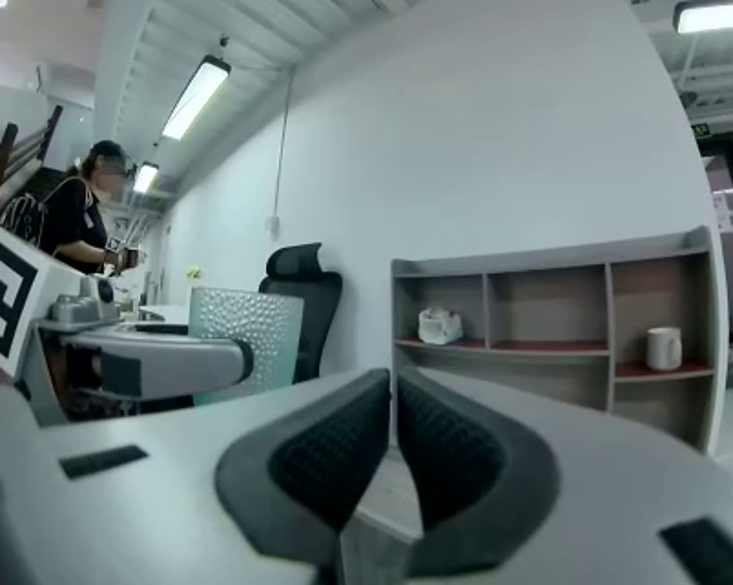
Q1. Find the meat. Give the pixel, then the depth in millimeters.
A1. not in the image

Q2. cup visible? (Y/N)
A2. Y

